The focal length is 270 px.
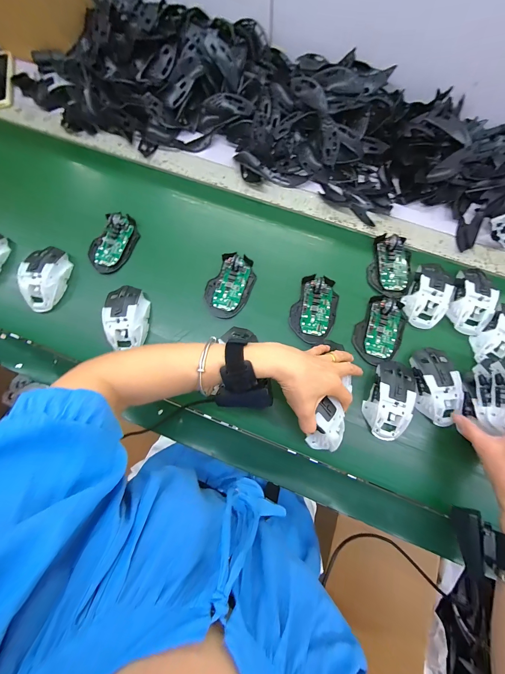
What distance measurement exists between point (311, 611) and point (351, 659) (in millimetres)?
35

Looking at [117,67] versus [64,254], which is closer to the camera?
[64,254]

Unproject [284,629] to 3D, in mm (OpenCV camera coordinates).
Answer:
(22, 200, 182)

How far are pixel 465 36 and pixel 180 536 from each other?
971 millimetres

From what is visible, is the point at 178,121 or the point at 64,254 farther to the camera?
the point at 178,121

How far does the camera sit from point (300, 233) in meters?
0.493

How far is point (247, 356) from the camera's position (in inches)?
11.50

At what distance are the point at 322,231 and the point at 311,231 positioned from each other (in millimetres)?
22

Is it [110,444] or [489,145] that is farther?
[489,145]

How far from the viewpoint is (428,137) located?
47.9cm

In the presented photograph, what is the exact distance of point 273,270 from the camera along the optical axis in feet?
1.558

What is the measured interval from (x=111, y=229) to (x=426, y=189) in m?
0.595

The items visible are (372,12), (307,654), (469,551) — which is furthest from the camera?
(372,12)

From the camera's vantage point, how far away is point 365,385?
41.7 centimetres

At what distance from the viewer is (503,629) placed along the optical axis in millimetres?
275

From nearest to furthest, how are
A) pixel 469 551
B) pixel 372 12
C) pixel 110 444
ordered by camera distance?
pixel 110 444 < pixel 469 551 < pixel 372 12

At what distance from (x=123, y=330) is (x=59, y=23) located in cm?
68.4

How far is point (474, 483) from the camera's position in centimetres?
39.9

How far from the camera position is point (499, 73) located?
1.778ft

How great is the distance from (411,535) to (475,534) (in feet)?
0.248

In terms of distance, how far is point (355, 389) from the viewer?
41.3 centimetres

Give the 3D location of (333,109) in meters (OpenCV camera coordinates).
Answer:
(0.150, -0.423, 0.495)

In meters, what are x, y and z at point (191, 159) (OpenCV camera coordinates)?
(-0.125, -0.362, 0.543)
